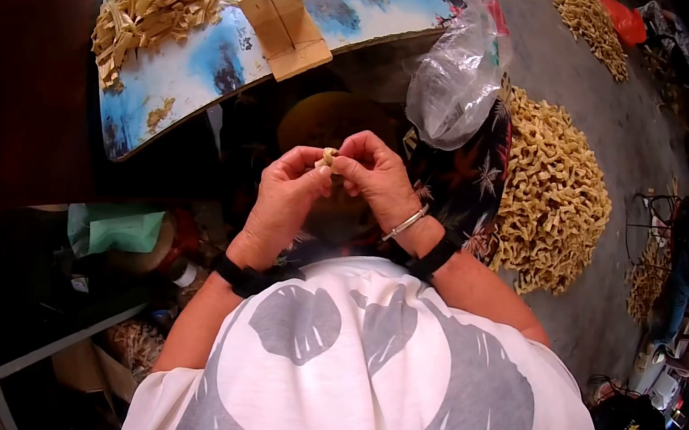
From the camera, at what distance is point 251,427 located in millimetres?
120

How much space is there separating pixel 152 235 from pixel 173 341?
50.2 centimetres

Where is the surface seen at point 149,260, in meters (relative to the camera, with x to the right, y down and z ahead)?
(-0.543, 0.115, 0.651)

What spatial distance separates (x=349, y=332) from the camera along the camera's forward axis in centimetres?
19.7

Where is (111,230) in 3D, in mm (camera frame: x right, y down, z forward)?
(-547, 20, 502)

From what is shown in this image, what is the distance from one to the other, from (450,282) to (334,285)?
13.7 cm

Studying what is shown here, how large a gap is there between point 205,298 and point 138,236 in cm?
49.1

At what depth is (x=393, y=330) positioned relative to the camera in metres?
0.197

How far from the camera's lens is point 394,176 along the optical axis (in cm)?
31.6

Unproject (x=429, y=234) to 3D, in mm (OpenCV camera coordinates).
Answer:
(94, 20, 305)

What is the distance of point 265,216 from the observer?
0.961ft

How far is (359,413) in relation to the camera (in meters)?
0.132

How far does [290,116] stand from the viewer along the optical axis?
2.263 ft

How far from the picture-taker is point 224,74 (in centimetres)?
31.2

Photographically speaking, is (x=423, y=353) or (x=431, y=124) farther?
(x=431, y=124)

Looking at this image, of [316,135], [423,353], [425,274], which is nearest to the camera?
[423,353]

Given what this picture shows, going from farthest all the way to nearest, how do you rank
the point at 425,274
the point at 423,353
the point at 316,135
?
the point at 316,135
the point at 425,274
the point at 423,353

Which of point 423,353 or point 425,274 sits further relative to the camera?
point 425,274

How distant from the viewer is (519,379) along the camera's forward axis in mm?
150

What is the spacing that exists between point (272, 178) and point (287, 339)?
0.180m

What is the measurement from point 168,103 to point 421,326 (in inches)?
15.76

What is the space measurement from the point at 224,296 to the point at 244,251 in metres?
0.055
